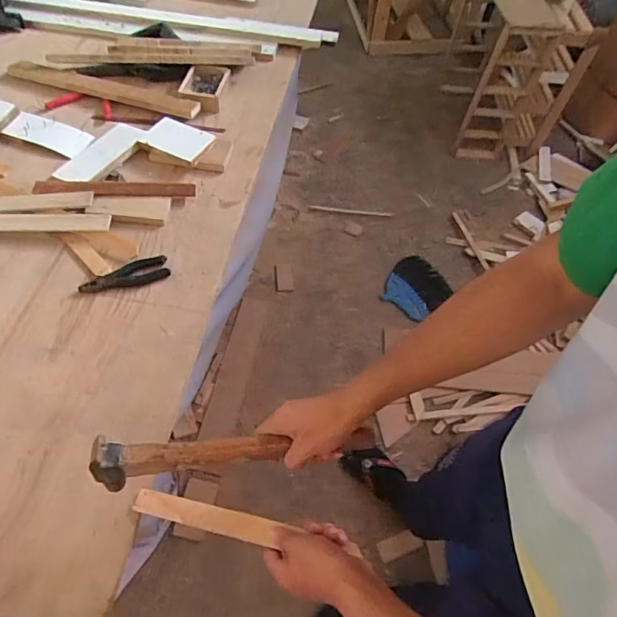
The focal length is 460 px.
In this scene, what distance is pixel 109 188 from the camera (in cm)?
82.8

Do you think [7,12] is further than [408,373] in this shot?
Yes

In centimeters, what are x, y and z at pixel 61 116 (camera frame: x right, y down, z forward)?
(-54.5, -42.5, 94.7)

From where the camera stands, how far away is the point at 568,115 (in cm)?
223.3

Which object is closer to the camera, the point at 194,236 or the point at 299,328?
the point at 194,236

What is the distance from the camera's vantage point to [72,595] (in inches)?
21.18

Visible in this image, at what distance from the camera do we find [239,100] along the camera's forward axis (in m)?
1.050

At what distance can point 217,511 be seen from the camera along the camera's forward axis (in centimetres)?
56.8

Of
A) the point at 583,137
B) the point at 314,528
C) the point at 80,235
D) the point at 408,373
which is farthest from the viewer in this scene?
the point at 583,137

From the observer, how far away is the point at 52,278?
2.486 ft

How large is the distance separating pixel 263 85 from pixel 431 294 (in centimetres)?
97.9

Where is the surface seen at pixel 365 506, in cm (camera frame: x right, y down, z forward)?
(14.9, 52.8, 129.2)

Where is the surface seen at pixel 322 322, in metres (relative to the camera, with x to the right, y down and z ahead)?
(0.042, 0.040, 1.644)

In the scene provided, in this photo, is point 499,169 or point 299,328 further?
point 499,169

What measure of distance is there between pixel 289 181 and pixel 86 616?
5.620 ft

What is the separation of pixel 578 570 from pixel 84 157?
1022mm

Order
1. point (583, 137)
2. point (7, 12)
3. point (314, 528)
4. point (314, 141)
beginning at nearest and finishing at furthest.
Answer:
point (314, 528)
point (7, 12)
point (314, 141)
point (583, 137)

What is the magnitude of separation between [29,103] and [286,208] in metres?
1.030

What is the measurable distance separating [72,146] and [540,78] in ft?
6.520

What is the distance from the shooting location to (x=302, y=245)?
1783mm

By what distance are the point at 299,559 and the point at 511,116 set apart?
222.3 centimetres

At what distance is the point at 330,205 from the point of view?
190.3 cm

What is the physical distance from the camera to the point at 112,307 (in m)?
0.734
